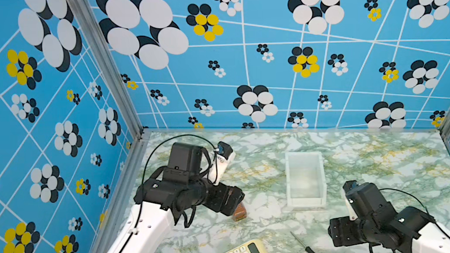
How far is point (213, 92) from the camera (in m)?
1.146
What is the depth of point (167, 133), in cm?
122.8
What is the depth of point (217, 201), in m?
0.710
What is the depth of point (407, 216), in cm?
58.9
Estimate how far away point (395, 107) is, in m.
1.185
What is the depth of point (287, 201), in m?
0.984
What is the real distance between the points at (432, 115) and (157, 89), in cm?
101.2
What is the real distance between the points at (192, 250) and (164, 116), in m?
0.547
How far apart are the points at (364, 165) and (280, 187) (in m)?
0.307
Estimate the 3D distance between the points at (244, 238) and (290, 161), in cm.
28.3
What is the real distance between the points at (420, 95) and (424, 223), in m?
0.705
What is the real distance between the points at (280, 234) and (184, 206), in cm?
45.0
